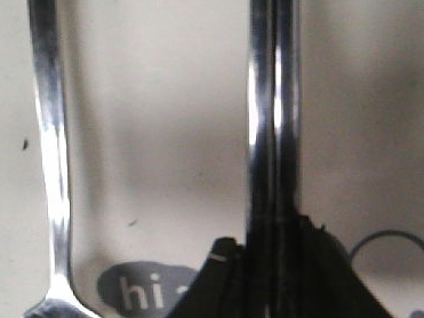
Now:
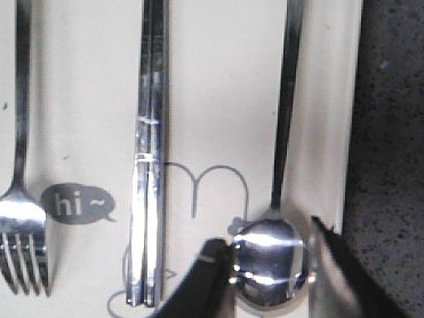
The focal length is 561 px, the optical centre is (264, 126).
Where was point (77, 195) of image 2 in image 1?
[154, 279]
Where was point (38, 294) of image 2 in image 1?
out of view
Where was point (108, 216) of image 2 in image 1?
hidden
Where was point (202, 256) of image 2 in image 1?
on the gripper
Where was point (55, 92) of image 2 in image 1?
[107, 118]
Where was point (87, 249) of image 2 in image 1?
out of view
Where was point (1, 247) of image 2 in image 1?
out of view
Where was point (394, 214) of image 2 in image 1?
out of view
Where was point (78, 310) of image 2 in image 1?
out of view
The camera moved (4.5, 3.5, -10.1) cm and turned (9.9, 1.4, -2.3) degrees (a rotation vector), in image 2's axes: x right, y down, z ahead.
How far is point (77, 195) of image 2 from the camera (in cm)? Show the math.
In image 1: (154, 279)
Lens distortion: small
Without the rotation = (154, 279) rotated by (-9.9, -1.4, 2.3) degrees = (123, 385)
Parallax in y = 385 - 195 = 190 px
Pixels from centre = 385 - 126 = 259 px
Depth = (focal length × move down - pixels from centre × move ahead) / parallax = (561 × 3.5 - 259 × (-10.1)) / 190 = (1963.5 - (-2615.9)) / 190 = 4579.4 / 190 = 24.1 cm
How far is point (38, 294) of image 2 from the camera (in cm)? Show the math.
In image 1: out of view, so can't triangulate
Depth ≈ 24.4 cm
